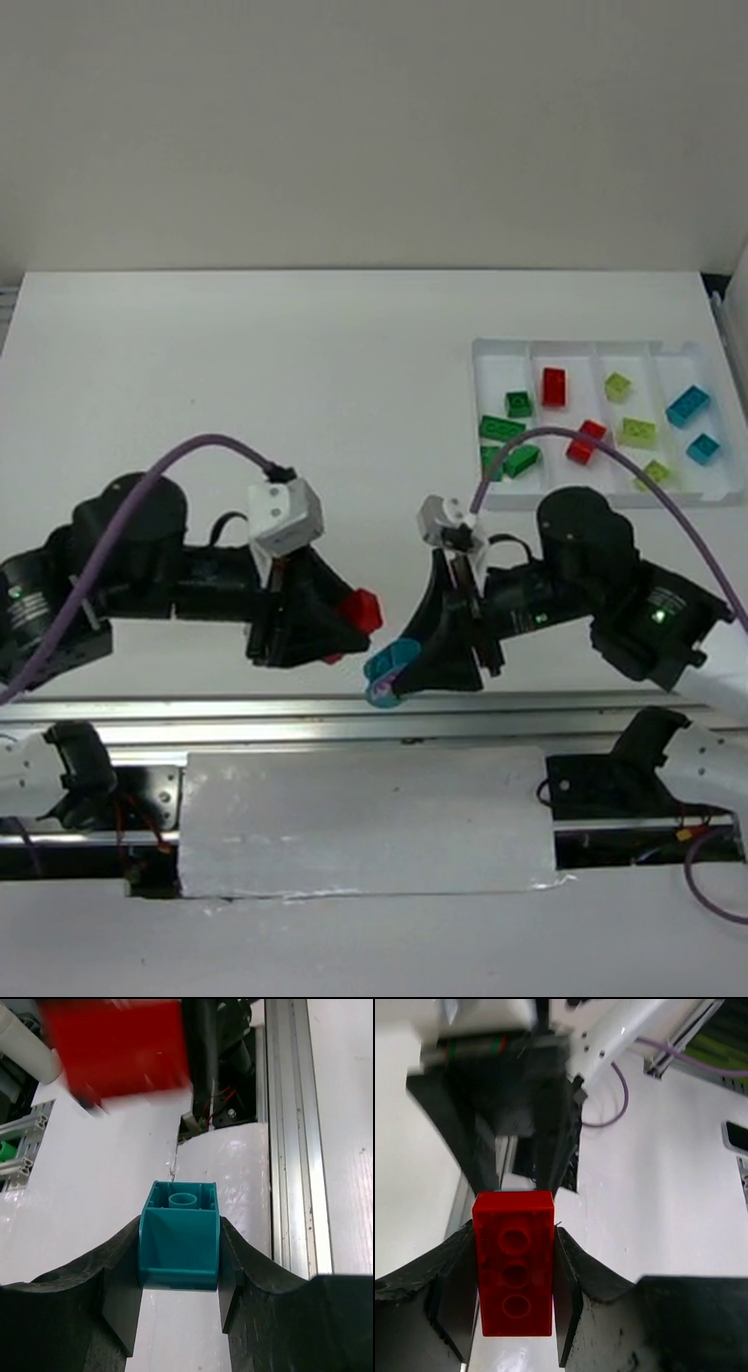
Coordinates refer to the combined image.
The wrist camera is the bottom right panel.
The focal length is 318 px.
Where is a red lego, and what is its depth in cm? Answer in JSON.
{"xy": [513, 1265], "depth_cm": 12.9}
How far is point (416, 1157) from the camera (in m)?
0.48
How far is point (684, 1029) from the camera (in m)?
0.63
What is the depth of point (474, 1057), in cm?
15.4
